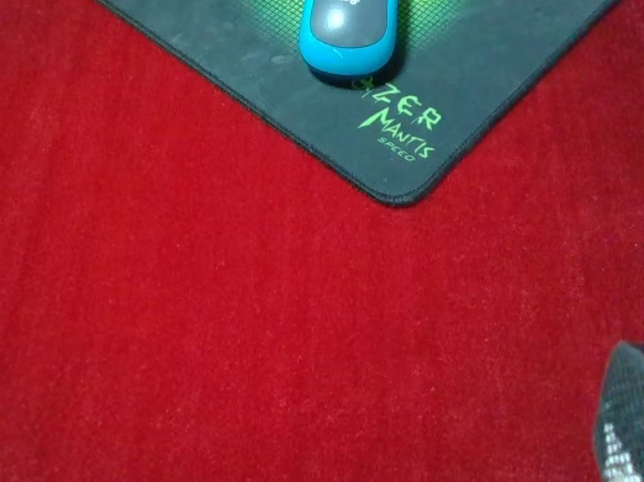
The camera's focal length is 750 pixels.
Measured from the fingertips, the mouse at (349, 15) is 0.332 metres away.
